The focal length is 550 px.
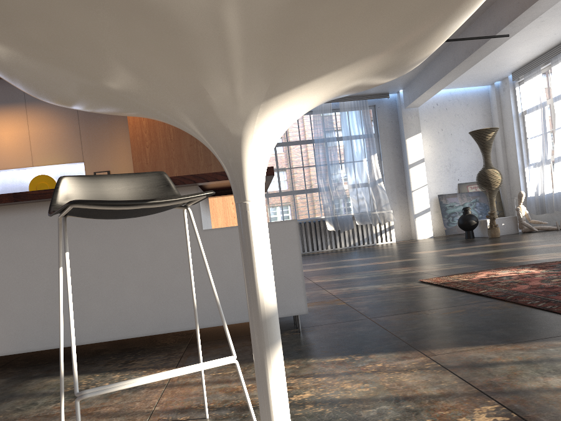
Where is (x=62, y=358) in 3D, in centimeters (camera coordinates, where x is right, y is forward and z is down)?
(-62, 159, 42)

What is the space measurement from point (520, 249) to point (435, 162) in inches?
320

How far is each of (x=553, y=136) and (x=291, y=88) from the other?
13.7 meters

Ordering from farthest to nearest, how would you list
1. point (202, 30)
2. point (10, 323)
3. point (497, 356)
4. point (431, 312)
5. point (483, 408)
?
point (431, 312), point (10, 323), point (497, 356), point (483, 408), point (202, 30)

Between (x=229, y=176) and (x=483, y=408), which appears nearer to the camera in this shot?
(x=229, y=176)

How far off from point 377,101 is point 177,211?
41.3ft

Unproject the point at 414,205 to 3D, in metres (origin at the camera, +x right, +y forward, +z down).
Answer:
(3.55, 14.49, -0.13)

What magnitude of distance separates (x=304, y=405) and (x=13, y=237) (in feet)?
6.68

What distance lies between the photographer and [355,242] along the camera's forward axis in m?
14.4

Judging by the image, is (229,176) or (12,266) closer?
(229,176)

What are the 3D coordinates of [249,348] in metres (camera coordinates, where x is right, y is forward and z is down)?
(-0.16, 2.91, 0.73)

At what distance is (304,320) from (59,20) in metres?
3.10

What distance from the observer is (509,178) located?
578 inches

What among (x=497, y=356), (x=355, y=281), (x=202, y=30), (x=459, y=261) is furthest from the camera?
(x=459, y=261)

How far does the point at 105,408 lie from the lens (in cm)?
214

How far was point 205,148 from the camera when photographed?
5.28 meters

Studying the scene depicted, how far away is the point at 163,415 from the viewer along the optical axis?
1949 millimetres

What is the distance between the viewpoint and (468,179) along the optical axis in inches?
591

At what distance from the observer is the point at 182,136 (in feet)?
17.3

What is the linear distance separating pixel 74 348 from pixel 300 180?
1341 centimetres

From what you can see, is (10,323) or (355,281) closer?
(10,323)

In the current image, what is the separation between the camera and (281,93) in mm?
861

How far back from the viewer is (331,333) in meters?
3.03
